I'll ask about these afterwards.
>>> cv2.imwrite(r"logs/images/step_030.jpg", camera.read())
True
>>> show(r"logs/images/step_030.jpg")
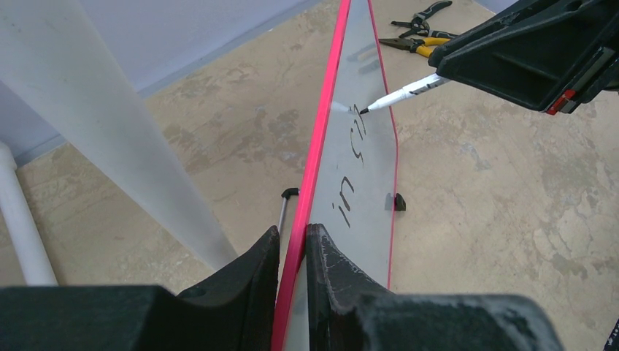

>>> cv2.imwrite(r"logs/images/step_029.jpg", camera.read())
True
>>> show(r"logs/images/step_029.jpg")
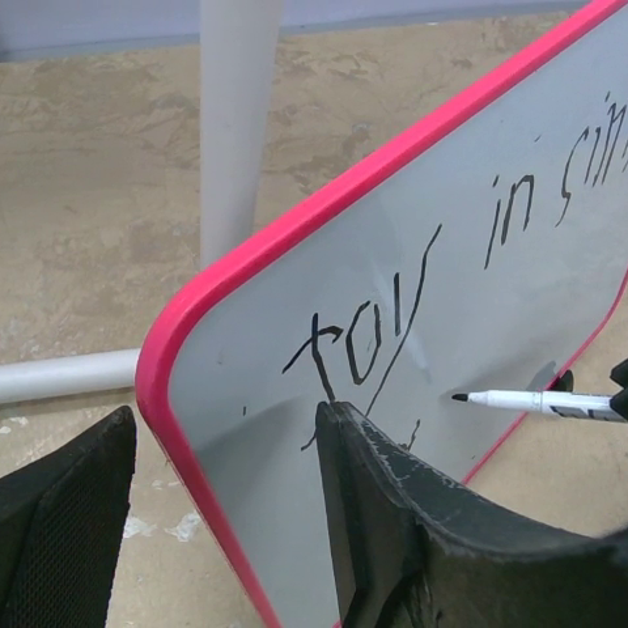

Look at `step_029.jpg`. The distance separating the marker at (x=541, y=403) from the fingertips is 6 inches.
